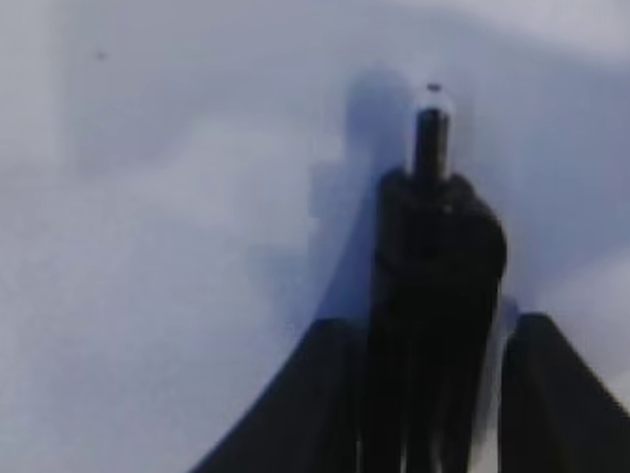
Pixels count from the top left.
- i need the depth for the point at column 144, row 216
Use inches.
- 4.4 inches from the camera.
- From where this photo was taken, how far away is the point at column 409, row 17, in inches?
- Somewhere near 4.0 inches.
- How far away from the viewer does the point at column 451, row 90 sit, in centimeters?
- Roughly 10.4 centimeters.
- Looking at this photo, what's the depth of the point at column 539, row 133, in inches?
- Close to 4.2 inches.
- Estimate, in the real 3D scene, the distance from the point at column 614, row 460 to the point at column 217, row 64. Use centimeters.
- Roughly 5.9 centimeters.
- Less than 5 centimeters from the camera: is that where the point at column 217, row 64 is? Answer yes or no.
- no
